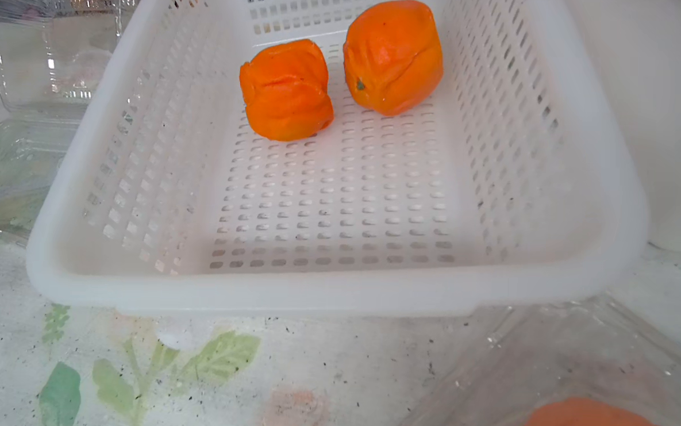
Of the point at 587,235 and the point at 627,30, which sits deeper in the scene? The point at 627,30.
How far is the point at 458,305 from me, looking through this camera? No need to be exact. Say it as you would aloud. Fourteen centimetres.
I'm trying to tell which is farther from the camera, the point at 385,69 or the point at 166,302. The point at 385,69.
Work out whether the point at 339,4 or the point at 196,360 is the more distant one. The point at 339,4.
